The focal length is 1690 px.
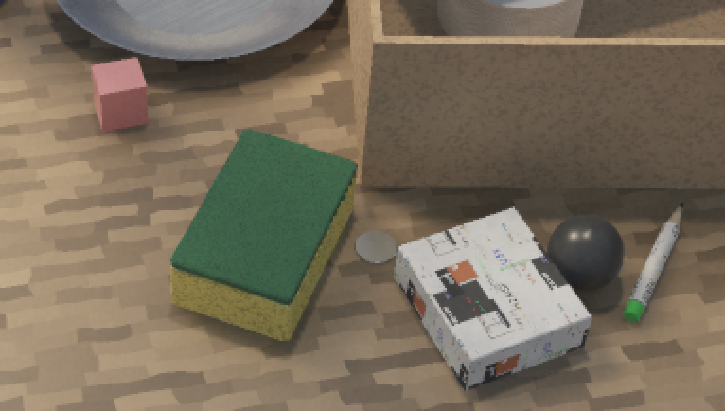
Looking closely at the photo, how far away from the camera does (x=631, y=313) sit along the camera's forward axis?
0.963m

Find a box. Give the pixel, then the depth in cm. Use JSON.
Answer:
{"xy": [491, 298], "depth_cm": 93.6}

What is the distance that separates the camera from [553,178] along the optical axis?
1.026 metres

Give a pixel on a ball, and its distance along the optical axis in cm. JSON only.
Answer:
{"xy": [587, 252], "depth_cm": 95.0}

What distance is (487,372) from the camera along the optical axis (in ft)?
3.036

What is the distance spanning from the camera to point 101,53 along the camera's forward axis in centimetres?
108.2

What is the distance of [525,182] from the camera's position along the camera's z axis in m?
1.028

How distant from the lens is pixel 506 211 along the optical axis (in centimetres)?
97.8
